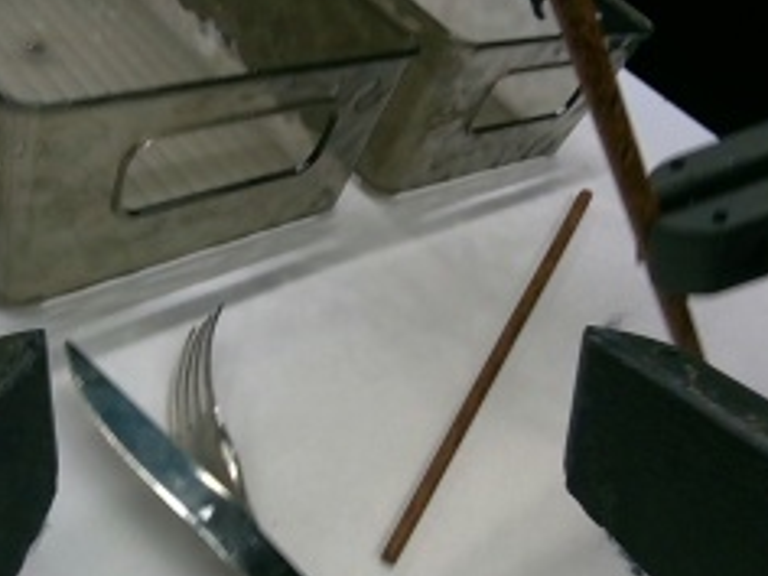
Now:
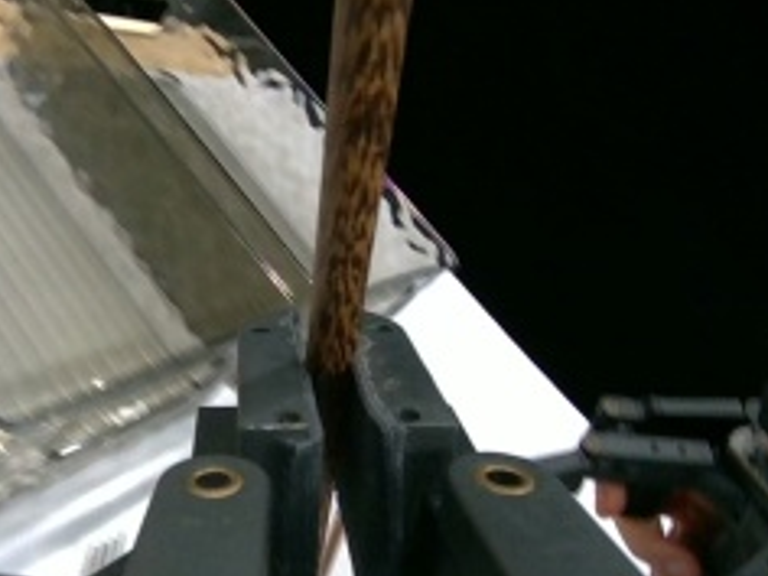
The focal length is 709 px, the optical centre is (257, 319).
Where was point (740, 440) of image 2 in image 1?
out of view
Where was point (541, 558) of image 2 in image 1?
on the gripper
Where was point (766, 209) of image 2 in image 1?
out of view
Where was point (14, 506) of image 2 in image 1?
[104, 287]
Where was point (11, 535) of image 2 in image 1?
[100, 314]
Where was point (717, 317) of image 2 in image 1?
out of view
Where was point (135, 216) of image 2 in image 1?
[238, 14]
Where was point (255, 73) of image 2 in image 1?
out of view
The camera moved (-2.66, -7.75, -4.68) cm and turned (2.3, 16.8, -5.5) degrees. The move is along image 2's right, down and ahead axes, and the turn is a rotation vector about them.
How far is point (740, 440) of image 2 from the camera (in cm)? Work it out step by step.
Match in image 1: out of view, so can't triangulate
Estimated depth: about 27.4 cm
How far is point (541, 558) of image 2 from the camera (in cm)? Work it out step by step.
Match in image 1: it moves with the camera, so can't triangulate
Estimated depth: about 5.9 cm
